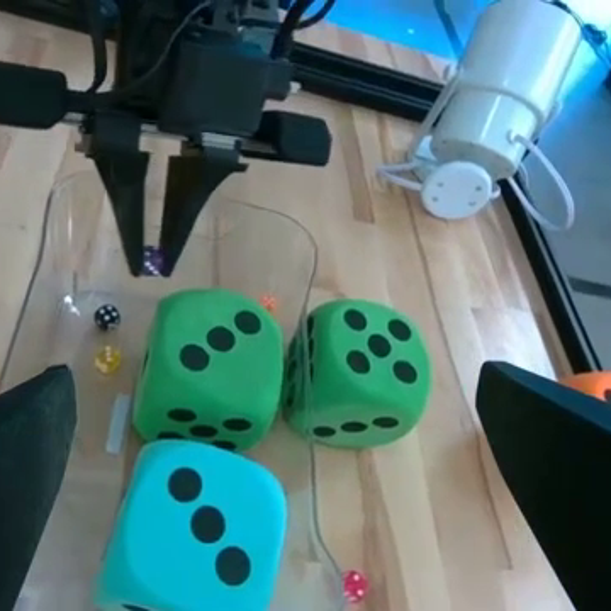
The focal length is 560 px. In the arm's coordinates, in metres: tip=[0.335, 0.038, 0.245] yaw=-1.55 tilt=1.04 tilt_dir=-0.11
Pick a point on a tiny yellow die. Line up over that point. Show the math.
Tiny yellow die: pixel (104, 358)
Spot straight below the gripper: (171, 583)
Offset right in the image ≈ -0.049 m
Offset up in the image ≈ 0.154 m
Image right, in the arm's axes = (cos(yaw), sin(yaw)) = (cos(-1.55), sin(-1.55)) = (0.021, -1.000)
Image up, in the arm's axes = (-sin(yaw), cos(yaw)) = (1.000, 0.021)
Move = offset right × image right + offset up × image up = -0.049 × (0.021, -1.000) + 0.154 × (1.000, 0.021) = (0.153, 0.052) m
Goal = tip + move = (0.335, 0.038) + (0.153, 0.052) = (0.488, 0.090) m
Length of the move = √(0.153² + 0.052²) = 0.162 m
Lined up already (within 0.02 m)? 0.162 ≥ 0.02, so no
